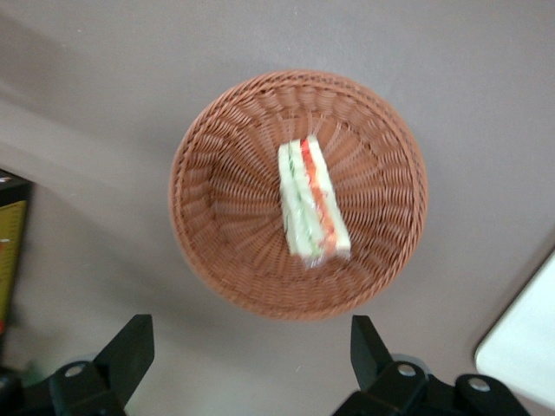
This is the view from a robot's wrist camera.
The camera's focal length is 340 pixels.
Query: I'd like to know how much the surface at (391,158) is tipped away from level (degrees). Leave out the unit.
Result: 60
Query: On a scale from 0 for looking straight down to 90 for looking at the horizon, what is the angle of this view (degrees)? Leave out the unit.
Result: 16
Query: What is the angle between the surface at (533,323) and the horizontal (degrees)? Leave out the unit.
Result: 1
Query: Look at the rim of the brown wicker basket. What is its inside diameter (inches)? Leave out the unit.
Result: 10.8
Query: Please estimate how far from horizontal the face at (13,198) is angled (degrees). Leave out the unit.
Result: 86
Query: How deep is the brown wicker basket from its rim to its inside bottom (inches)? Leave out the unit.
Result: 1.7
